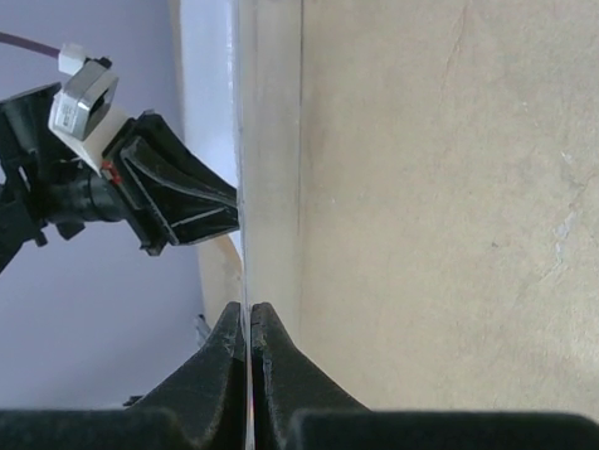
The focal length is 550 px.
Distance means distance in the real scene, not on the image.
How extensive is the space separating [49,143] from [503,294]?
37.1 centimetres

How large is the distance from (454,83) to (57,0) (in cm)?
70.6

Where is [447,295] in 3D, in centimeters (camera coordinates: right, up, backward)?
(7.4, -3.6, -28.1)

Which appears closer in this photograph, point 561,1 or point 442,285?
point 561,1

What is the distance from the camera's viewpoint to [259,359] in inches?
3.88

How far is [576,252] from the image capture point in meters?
0.207

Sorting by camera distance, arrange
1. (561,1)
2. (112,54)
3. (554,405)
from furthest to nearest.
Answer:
(112,54)
(554,405)
(561,1)

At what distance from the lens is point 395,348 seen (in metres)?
0.333

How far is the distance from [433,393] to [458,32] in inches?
7.29

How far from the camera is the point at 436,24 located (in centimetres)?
26.2

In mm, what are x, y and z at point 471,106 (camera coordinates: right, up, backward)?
(74, 51, -248)

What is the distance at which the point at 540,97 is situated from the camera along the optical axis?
0.701 ft

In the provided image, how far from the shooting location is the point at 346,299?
385 millimetres

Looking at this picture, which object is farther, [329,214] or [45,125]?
[45,125]

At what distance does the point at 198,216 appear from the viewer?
1.453 ft

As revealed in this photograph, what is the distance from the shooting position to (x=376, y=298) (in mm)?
347

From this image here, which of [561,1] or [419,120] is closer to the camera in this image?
[561,1]

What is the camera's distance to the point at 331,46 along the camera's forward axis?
35.7cm

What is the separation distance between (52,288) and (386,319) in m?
0.639

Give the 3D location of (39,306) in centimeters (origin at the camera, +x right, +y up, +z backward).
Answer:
(-40.0, -12.5, -80.3)

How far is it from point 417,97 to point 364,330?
15.9cm

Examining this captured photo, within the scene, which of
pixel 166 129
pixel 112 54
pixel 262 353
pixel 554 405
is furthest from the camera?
pixel 112 54

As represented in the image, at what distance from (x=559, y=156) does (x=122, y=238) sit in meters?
0.732
